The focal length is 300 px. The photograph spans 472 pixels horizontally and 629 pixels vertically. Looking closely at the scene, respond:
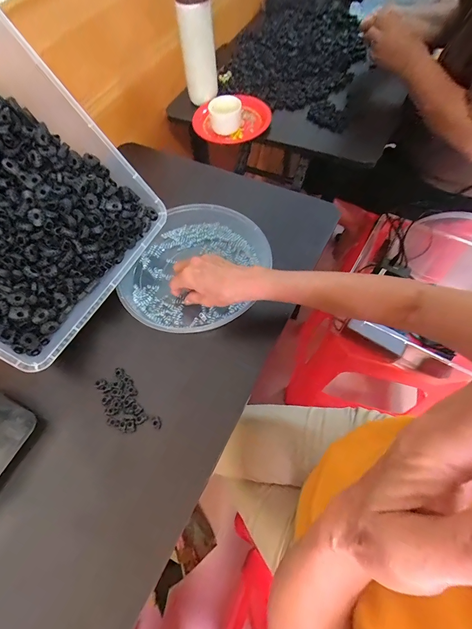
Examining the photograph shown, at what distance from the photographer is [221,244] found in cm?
51.1

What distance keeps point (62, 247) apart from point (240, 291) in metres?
0.253

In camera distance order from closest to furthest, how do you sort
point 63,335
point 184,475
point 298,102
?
point 63,335, point 184,475, point 298,102

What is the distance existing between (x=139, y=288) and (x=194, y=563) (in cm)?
70.4

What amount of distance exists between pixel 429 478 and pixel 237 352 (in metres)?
0.415

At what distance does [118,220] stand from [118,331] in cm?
17.6

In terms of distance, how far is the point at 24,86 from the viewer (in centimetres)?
37.3

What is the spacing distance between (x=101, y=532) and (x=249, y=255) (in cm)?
45.9

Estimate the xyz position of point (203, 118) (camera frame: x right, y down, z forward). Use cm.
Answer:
(-7.2, -42.3, 65.5)

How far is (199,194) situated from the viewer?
27.40 inches

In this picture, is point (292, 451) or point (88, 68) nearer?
point (292, 451)

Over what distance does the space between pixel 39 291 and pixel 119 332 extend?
0.132m

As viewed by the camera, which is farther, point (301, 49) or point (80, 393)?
point (301, 49)

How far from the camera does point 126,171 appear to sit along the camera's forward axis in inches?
16.69

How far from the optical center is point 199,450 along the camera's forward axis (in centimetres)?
50.4

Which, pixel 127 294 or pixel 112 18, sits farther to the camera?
pixel 112 18

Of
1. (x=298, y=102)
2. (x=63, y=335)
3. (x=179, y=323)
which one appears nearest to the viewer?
(x=63, y=335)

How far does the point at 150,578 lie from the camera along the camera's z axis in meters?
0.398

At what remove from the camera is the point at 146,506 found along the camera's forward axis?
0.446 meters

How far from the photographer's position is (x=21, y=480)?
1.254 ft

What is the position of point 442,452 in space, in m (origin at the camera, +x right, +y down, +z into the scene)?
(0.068, 0.046, 0.102)

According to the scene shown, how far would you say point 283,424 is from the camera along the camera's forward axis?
512 mm

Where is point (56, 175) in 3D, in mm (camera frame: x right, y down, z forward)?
(-253, -195, 416)
